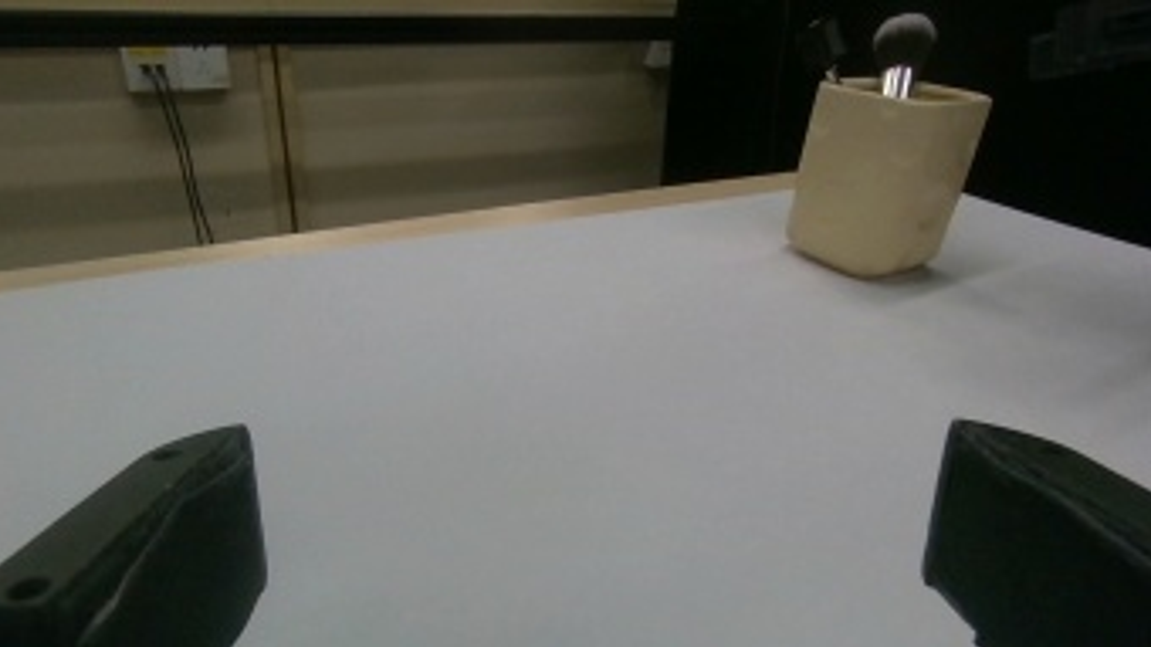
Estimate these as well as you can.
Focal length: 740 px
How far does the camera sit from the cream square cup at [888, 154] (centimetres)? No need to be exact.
Close to 43 centimetres.
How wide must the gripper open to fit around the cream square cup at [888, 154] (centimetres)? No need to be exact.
It measures about 10 centimetres.
